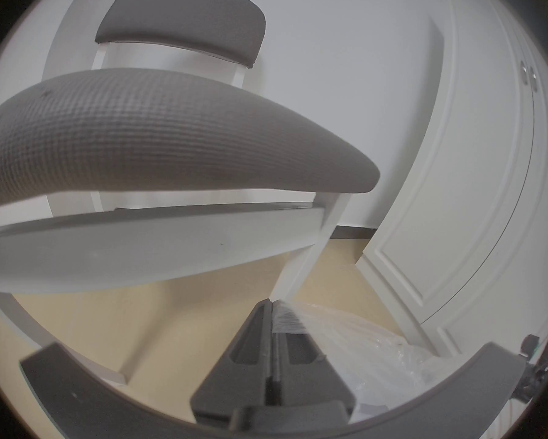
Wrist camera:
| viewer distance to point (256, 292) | 469 mm |
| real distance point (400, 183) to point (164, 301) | 1233 mm |
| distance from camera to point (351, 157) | 75 mm |
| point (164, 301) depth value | 346 mm |
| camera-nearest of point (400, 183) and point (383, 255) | point (383, 255) |
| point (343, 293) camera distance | 553 mm |
